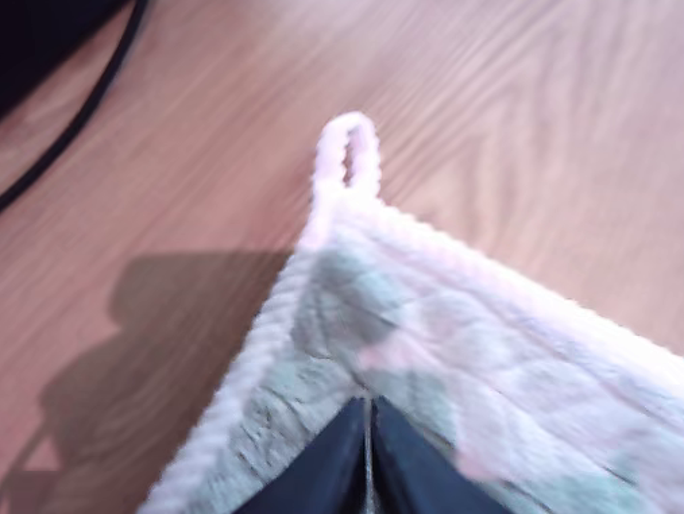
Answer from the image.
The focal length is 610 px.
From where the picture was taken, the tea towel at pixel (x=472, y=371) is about 0.195 meters away.
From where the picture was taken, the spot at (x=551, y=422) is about 0.188 meters away.
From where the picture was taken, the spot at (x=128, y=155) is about 0.234 meters away.
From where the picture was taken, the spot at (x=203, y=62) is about 0.248 meters away.
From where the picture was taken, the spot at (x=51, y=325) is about 0.210 meters away.
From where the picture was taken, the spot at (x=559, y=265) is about 0.207 meters away.
